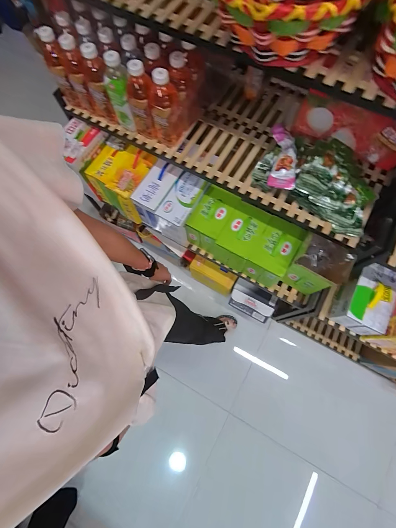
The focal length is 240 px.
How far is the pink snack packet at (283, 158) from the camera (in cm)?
74.9
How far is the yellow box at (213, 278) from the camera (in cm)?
132.1
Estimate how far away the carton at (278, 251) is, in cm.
94.5
